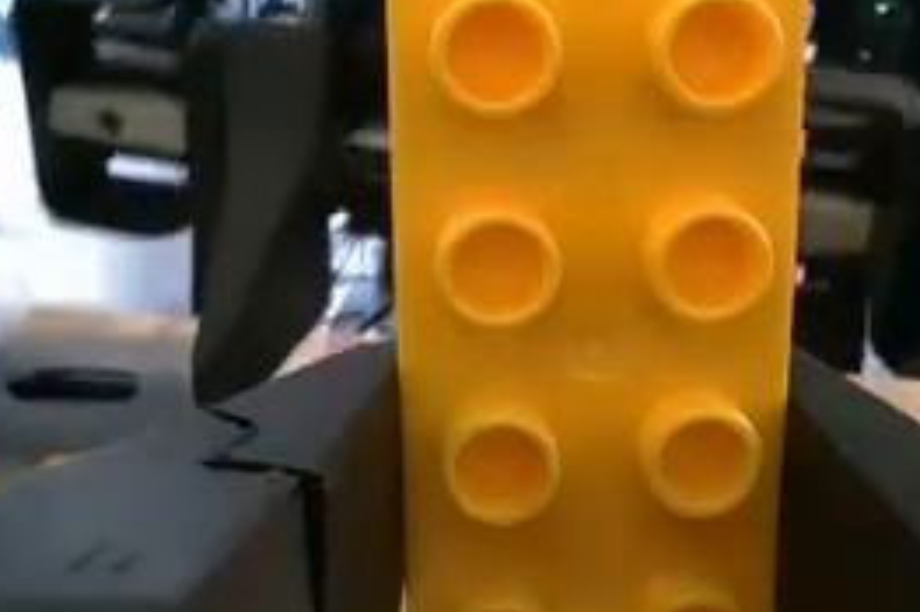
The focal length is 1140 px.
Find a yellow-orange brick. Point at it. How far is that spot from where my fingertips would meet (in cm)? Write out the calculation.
Where the fingertips would meet: at (571, 408), depth: about 11.0 cm
Yellow-orange brick: at (599, 326), depth: about 9.6 cm
Ahead = object depth - fingertip depth = 9.6 - 11.0 = -1.4 cm
Right of the fingertips: about 0.1 cm
Down from the fingertips: about -0.9 cm
Straight-line distance = sqrt(ahead^2 + right^2 + down^2) = sqrt((-1.4)^2 + 0.1^2 + (-0.9)^2) = 1.7 cm
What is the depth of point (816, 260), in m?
0.232
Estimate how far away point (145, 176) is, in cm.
25.2
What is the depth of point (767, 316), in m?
0.095
